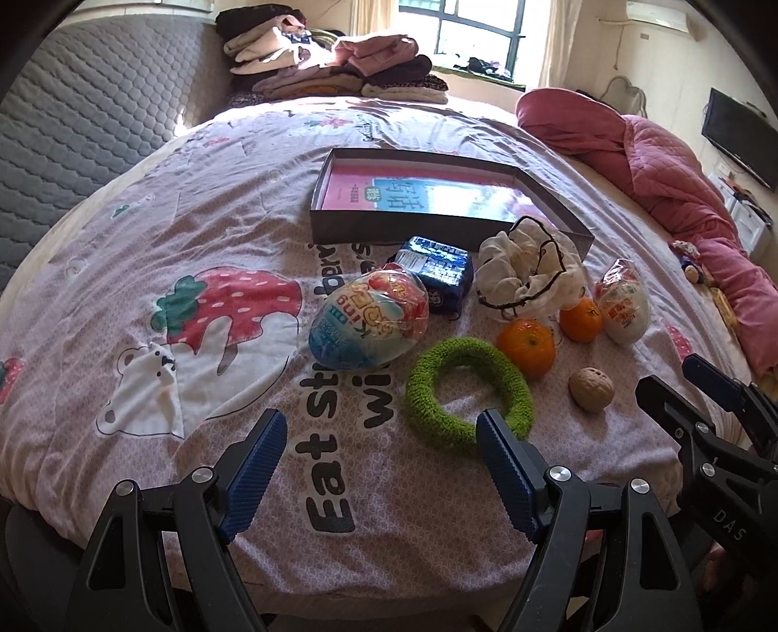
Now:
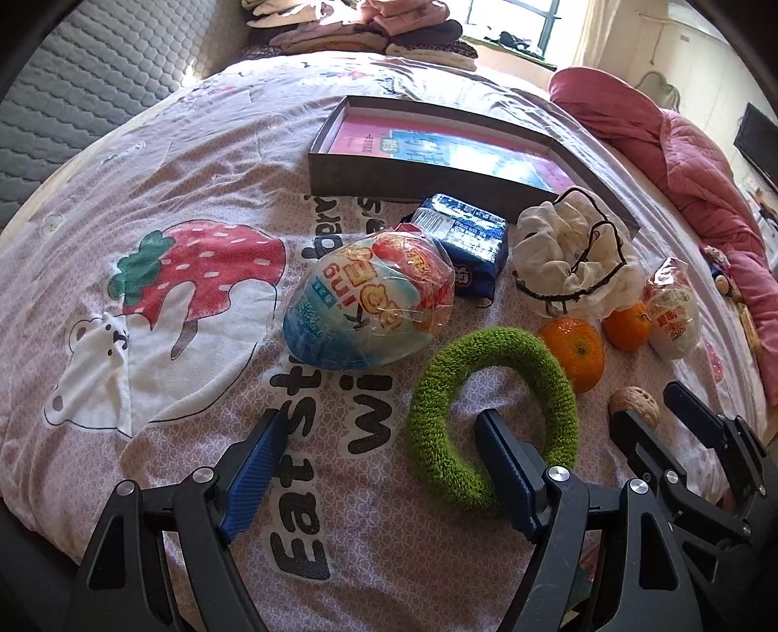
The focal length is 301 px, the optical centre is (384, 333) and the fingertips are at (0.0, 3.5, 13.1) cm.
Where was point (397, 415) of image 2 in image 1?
[396, 400]
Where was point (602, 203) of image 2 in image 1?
[550, 225]
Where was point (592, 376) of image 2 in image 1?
[543, 361]
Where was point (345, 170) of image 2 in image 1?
[339, 222]
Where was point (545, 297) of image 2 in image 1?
[500, 306]
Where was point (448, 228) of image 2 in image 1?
[422, 263]
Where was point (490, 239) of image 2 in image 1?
[455, 268]
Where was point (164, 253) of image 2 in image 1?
[199, 294]
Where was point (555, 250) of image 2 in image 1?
[508, 270]
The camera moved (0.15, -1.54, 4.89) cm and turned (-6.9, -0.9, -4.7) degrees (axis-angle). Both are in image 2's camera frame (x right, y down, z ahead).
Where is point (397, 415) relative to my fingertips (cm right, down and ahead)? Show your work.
Same point in image 1: (396, 400)
Lens distortion: small
With the camera's turn undone = (396, 400) rotated by (6.9, 0.9, 4.7) degrees = (397, 364)
Disparity in y = 364 − 415 = -51 px
Pixels from centre = 364 − 333 = 31 px
Depth = (focal length × move down − pixels from centre × move ahead) ÷ disparity = (301 × (-1.54) − 31 × 4.89) ÷ (-51) = (-463.54 − 151.59) ÷ (-51) = -615.13 ÷ (-51) = 12.1 cm
Right of the camera = (x − centre x) × depth ÷ focal length = (397 − 384) × 12.1 ÷ 301 = 0.5 cm
Down from the camera = (y − centre y) × depth ÷ focal length = (415 − 333) × 12.1 ÷ 301 = 3.3 cm
From the fingertips = (right, down, depth) − fingertips = (0.5, 3.3, 12.1) − (0.0, 3.5, 13.1) = (0.5, -0.2, -1.0) cm
Between the fingers? yes
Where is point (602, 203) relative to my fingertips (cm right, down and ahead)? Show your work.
Same point in image 1: (550, 225)
Lens distortion: too large to triangulate
Estimated depth ≈ 15.1 cm
Right of the camera ≈ 14.9 cm
Down from the camera ≈ -8.9 cm
From the fingertips = (right, down, depth) − fingertips = (14.9, -8.9, 15.1) − (0.0, 3.5, 13.1) = (14.9, -12.4, 2.0) cm
Between the fingers? no
